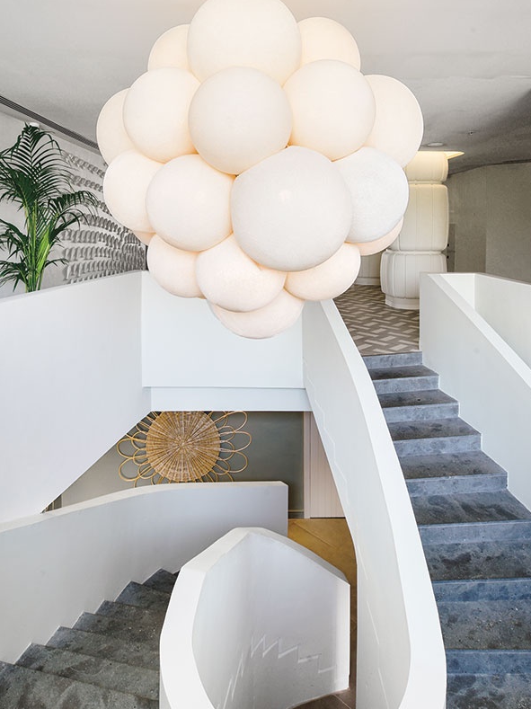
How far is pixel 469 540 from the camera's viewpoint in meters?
3.64

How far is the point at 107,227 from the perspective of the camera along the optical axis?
652 centimetres

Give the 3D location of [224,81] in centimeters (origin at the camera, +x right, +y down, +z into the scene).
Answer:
(-8, -51, 118)

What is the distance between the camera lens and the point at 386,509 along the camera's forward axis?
2776mm

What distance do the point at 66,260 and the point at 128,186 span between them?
435 cm

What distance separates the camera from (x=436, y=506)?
383 cm

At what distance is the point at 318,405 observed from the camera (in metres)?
4.94

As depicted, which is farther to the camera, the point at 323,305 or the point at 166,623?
the point at 323,305

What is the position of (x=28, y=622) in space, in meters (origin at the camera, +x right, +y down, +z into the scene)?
(-1.32, 1.49, 3.33)

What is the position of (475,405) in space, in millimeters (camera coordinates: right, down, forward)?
(1498, 369, 4392)

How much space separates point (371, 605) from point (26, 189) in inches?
128

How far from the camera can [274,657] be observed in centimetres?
401

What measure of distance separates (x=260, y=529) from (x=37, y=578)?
1332 millimetres

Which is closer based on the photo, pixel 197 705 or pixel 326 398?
pixel 197 705

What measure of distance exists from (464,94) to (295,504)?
252 inches

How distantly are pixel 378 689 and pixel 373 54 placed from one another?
3.24 metres

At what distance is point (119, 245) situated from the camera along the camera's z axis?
6862 millimetres

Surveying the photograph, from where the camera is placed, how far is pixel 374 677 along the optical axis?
298cm

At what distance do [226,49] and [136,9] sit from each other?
5.90 ft

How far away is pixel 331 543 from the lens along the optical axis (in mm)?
8115

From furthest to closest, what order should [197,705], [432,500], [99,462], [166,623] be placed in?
[99,462] > [432,500] > [166,623] > [197,705]

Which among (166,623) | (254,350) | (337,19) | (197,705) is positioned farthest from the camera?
(254,350)

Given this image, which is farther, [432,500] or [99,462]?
[99,462]
